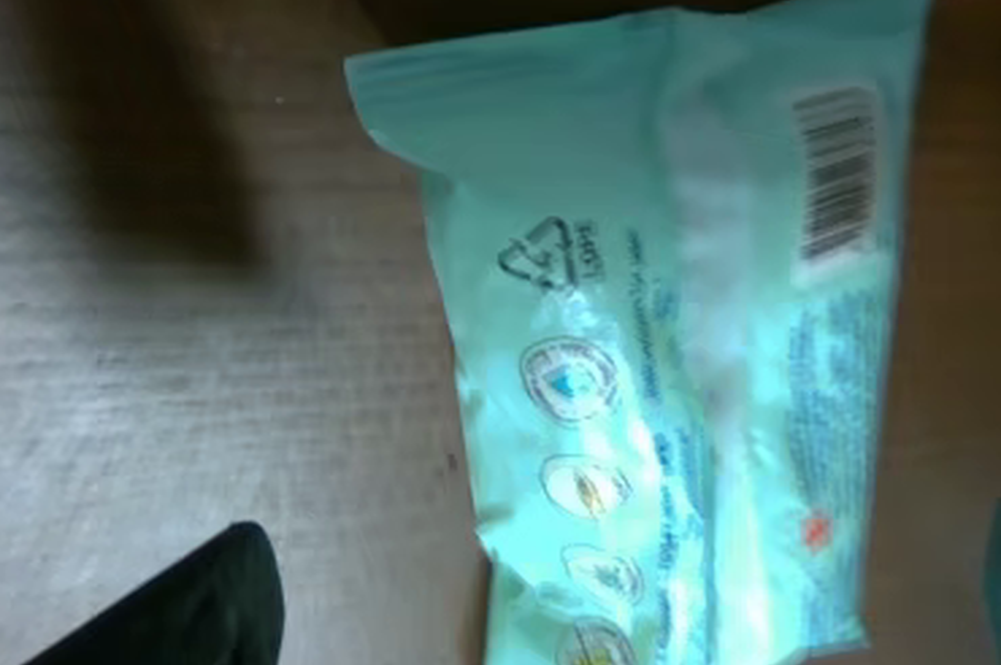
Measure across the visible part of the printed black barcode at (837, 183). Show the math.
Real size ≈ 2.4 cm
Endpoints: (834, 91), (840, 255)
Apparent size = sqrt((840 - 834)^2 + (255 - 91)^2) = 164 px
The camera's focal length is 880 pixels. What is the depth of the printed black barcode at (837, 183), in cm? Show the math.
Depth = focal length * real size / apparent size = 880 * 2.4 / 164 = 12.9 cm
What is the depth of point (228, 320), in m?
0.121
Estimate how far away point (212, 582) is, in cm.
8.0
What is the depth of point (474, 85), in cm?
11.1
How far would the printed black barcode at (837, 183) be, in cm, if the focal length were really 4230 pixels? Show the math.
Depth = focal length * real size / apparent size = 4230 * 2.4 / 164 = 61.9 cm
